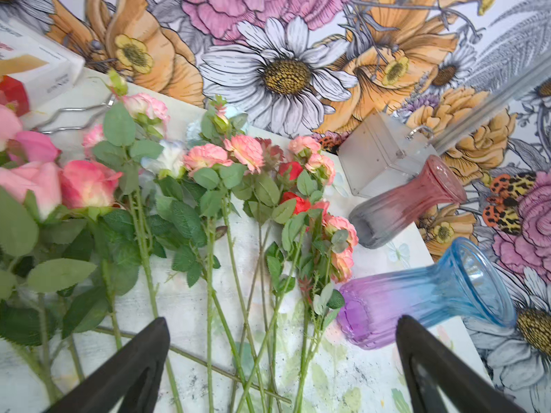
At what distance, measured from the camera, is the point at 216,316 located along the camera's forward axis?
1.031 ft

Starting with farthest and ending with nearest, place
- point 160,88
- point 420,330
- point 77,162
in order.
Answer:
point 160,88 > point 77,162 > point 420,330

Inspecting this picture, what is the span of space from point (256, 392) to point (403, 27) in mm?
634

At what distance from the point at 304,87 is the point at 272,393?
529 millimetres

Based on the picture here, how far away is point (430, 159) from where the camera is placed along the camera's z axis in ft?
1.362

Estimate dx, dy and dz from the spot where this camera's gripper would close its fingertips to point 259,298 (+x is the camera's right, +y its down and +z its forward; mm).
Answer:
(-28, 82, 259)

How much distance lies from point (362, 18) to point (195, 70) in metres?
0.334

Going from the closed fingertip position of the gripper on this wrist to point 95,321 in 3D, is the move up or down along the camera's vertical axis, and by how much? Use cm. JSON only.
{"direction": "down", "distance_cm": 5.5}

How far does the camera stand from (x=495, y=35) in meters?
0.481

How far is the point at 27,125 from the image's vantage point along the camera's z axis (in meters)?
0.312

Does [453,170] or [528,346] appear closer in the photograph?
[528,346]

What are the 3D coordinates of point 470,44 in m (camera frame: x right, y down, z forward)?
(0.438, -0.341, 0.490)

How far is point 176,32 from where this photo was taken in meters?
0.398

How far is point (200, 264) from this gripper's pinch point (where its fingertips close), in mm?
245

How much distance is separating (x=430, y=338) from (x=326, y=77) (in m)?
0.536

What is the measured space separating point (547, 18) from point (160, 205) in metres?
0.846

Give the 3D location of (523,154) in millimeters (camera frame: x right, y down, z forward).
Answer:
(647, -128, 571)

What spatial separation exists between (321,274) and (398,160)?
32.9cm

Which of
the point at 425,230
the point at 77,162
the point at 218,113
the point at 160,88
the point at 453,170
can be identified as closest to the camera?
the point at 77,162

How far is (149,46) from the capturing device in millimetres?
407

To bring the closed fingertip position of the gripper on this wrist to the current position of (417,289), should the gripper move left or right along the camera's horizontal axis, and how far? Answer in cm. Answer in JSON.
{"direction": "right", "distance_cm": 18.9}

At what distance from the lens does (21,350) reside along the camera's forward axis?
8.37 inches

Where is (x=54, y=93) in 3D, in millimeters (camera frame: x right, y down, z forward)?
(-318, -153, 344)

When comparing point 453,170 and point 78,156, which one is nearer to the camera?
point 78,156

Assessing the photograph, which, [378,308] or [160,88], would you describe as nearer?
[378,308]

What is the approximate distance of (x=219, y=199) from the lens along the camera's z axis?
340 millimetres

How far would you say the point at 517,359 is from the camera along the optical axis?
21.37 inches
